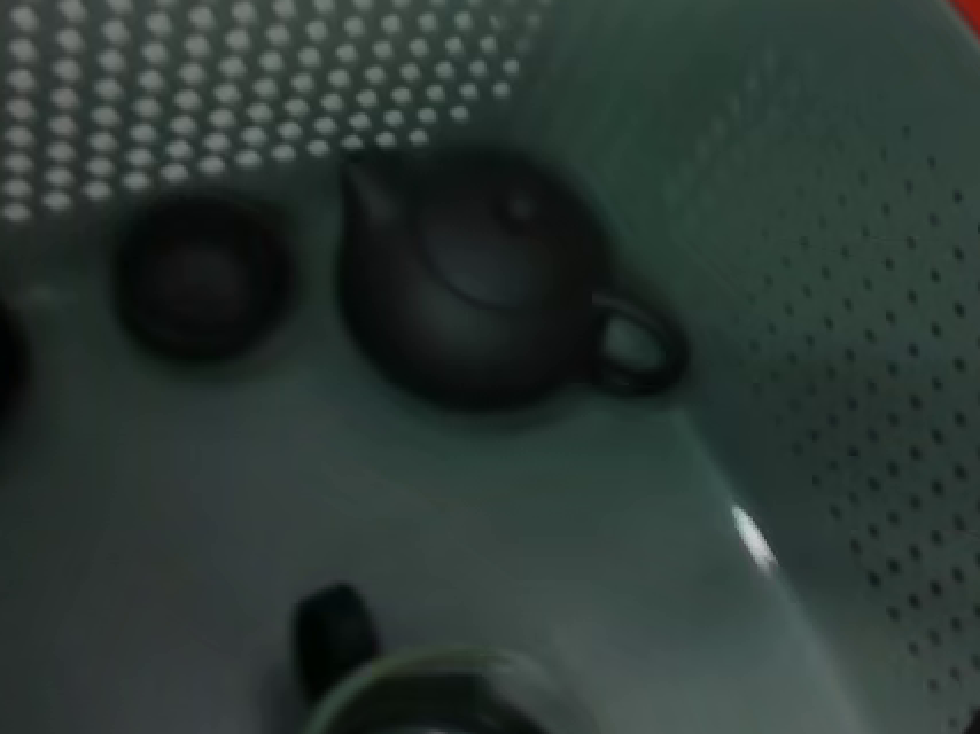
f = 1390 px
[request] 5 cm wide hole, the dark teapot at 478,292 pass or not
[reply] no
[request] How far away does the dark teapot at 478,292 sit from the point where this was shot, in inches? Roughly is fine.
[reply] It's roughly 15 in from the lens.
